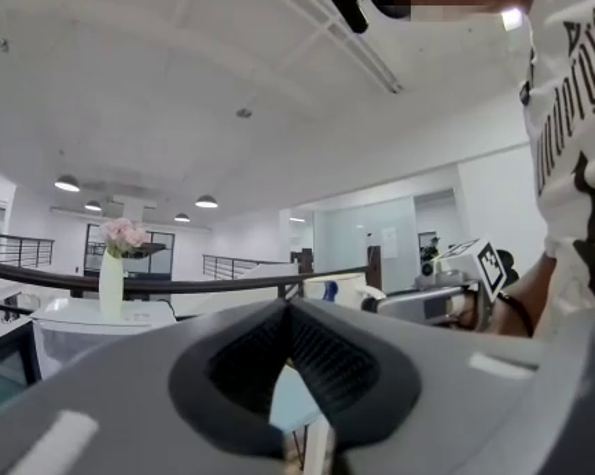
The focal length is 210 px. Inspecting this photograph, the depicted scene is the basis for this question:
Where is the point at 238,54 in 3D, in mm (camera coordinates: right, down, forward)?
(-724, -2299, 1922)

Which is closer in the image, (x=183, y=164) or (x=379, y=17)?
(x=379, y=17)

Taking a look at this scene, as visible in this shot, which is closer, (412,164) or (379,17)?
(379,17)

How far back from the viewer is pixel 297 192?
3.908 m

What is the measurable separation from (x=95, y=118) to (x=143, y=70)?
188.0cm

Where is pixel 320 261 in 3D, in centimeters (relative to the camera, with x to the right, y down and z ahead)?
(62.9, 65.4, 564.2)

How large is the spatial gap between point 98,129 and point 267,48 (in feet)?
13.069

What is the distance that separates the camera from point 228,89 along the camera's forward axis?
8.398ft

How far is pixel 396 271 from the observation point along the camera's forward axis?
4.510 meters

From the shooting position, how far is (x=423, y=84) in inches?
85.51

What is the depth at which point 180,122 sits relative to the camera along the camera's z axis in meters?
3.200

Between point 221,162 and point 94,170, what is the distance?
4.104 m

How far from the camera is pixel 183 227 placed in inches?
261.99

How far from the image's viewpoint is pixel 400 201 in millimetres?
4423

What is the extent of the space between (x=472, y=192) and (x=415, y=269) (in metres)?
2.563

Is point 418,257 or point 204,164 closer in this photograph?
point 418,257

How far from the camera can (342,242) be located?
5.418 m

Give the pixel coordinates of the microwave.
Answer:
[100,326]
